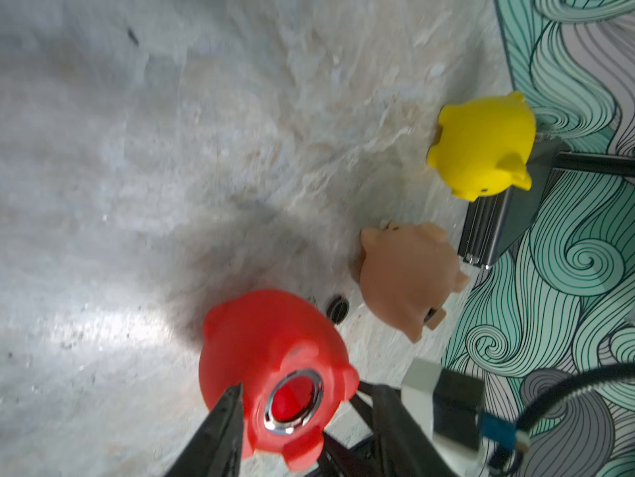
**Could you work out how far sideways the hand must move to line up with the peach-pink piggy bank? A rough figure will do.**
About 10 centimeters to the right, I think.

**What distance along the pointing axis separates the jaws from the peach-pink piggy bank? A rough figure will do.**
17 centimeters.

